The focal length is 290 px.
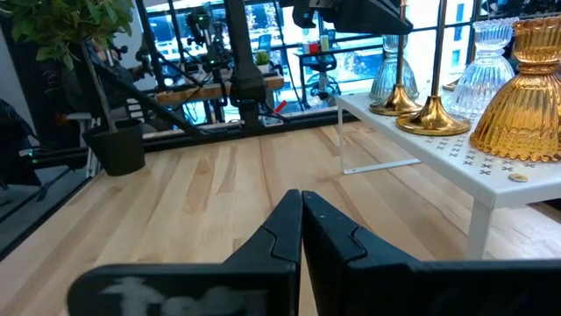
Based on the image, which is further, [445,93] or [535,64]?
[445,93]

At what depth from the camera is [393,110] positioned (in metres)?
0.339

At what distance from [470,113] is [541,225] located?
160mm

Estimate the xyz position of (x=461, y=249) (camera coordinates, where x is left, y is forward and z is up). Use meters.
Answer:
(-0.198, 0.308, -0.101)

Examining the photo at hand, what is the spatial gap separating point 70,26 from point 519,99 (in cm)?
62.7

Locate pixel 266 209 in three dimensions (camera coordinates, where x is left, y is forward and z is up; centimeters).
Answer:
(2.1, 42.6, -7.7)

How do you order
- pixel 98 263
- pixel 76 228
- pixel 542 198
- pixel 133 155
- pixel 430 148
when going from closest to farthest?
pixel 542 198 → pixel 430 148 → pixel 98 263 → pixel 76 228 → pixel 133 155

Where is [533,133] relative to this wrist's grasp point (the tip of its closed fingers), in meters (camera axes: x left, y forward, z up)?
(-0.164, 0.084, 0.035)

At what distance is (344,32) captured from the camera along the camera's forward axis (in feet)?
1.128

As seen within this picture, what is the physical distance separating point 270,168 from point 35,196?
0.472 m

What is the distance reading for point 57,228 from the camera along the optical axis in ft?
1.440

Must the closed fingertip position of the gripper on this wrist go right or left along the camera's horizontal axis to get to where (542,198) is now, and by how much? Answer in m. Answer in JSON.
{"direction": "right", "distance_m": 0.149}

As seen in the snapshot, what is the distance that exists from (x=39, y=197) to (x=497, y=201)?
0.714 meters

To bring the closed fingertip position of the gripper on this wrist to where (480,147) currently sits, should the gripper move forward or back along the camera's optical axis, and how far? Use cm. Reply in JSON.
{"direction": "forward", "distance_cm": 11.1}

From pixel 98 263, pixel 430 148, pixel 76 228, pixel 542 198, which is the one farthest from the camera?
pixel 76 228

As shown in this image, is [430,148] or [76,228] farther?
[76,228]

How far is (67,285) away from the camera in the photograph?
0.324 metres

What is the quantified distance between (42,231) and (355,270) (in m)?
0.549

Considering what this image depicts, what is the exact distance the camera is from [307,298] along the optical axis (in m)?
0.273

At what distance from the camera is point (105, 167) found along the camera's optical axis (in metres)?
0.616

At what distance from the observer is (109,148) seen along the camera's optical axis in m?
0.595

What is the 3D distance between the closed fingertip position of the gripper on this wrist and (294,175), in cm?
40.9

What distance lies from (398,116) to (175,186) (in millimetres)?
404

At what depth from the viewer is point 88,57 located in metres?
0.562

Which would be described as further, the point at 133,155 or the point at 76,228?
the point at 133,155

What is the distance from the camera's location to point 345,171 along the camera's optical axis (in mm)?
509

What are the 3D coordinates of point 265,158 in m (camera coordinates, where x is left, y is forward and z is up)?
(0.031, 0.609, -0.002)
